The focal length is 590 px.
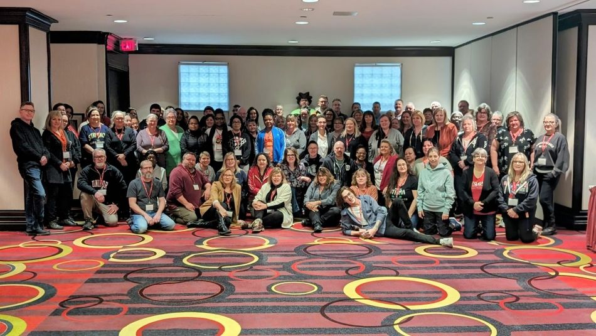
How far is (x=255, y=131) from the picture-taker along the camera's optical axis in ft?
30.1

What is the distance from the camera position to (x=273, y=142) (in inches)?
353

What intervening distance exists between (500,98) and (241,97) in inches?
216

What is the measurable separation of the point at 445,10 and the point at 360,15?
1139 millimetres

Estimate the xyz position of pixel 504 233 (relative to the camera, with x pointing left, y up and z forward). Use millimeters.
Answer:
(-2661, -840, 7625)

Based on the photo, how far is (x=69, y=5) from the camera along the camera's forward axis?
729 cm

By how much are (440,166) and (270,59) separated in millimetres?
6228

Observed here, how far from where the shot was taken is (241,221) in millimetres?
8062

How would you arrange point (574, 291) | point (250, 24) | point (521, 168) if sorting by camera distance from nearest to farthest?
point (574, 291), point (521, 168), point (250, 24)

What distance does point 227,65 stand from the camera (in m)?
12.5

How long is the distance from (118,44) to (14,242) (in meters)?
5.02

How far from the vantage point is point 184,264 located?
19.3ft

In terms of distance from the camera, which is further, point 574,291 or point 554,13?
point 554,13

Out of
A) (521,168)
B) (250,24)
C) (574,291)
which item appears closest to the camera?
(574,291)

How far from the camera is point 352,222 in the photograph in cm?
744

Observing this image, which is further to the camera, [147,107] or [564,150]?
[147,107]

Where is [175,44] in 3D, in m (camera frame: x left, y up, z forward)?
(2.52, 2.55, 12.22)

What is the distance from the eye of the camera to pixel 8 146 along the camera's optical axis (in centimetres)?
769

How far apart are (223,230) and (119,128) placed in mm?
2426

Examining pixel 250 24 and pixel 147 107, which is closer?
pixel 250 24

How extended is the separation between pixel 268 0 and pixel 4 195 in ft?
14.0

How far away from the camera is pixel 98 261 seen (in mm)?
6020

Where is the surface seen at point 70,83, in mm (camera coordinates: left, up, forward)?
(3914, 1447, 10195)
